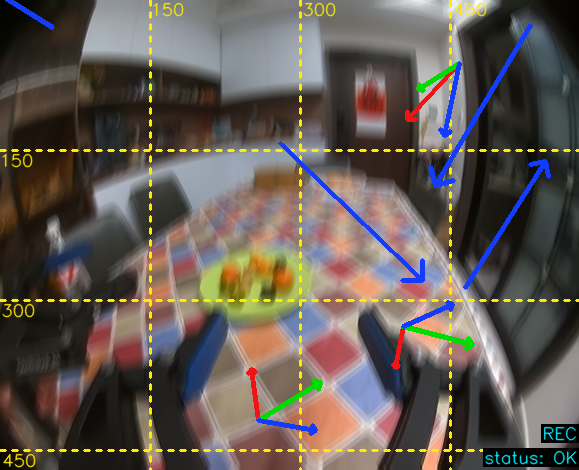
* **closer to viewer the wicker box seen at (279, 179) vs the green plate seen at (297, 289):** the green plate
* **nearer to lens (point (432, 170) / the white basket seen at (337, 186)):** the white basket seen at (337, 186)
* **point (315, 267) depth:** 0.480 m
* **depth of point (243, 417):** 0.204 m
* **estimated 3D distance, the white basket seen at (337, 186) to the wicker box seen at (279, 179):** 0.328 m
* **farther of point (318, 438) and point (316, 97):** point (316, 97)
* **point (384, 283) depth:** 0.418 m
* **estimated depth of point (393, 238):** 0.585 m
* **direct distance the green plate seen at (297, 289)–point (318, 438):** 0.254 m
